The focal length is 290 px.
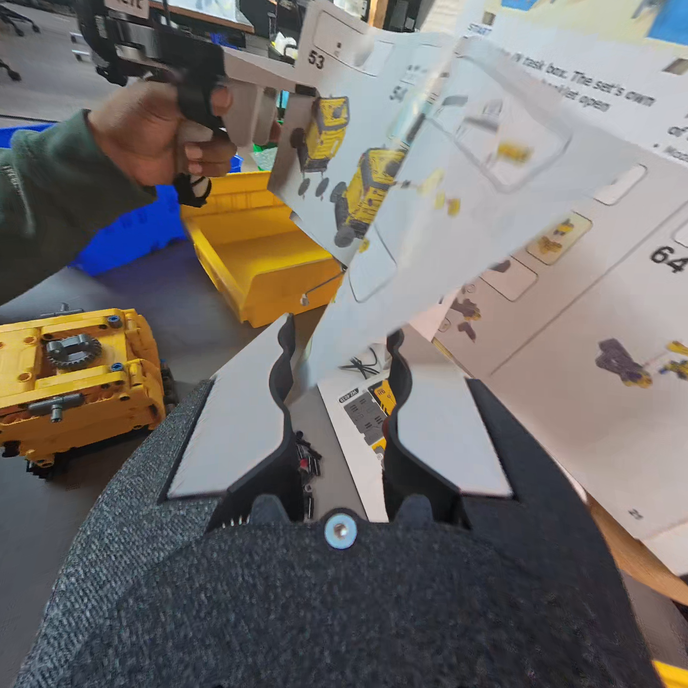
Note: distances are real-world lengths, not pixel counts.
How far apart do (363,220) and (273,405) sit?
16.4cm

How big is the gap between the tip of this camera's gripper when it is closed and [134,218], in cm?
38.6

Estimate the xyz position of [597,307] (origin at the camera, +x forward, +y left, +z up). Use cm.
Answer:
(13.5, -11.8, 1.7)

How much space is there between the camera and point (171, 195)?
1.345ft

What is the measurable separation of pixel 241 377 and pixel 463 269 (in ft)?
0.249

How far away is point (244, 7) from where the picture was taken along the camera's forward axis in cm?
497.2

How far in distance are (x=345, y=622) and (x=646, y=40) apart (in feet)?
0.814

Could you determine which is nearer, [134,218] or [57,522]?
[57,522]

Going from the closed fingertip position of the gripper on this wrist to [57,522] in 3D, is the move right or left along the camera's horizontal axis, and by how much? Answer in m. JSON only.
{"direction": "left", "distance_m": 0.219}

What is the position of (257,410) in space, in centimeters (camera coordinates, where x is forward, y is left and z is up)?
(8.1, 2.4, -1.9)

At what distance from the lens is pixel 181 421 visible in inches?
3.07

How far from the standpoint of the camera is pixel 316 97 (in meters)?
0.233

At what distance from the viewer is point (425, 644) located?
0.130 ft

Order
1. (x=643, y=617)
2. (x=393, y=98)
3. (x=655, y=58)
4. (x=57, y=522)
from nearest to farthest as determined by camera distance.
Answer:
(x=655, y=58)
(x=393, y=98)
(x=57, y=522)
(x=643, y=617)

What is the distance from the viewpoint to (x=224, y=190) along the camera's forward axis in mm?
428

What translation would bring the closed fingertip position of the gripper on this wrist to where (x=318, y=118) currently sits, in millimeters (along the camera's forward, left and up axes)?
(83, 21, 170)

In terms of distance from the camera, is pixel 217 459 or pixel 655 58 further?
pixel 655 58

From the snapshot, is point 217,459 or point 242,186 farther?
point 242,186

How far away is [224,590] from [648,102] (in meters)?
0.232

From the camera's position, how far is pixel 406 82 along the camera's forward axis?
0.626 feet

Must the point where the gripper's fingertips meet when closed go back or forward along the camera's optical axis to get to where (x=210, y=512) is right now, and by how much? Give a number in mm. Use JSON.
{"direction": "back", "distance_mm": 95}

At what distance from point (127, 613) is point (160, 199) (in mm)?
482

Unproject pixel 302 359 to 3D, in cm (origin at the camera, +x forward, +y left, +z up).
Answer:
(12.3, 1.8, -0.7)

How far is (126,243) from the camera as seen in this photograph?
391 millimetres

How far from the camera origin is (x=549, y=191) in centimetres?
7.2

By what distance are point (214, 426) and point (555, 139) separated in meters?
0.111

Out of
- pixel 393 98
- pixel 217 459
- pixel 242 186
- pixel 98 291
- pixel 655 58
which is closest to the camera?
pixel 217 459
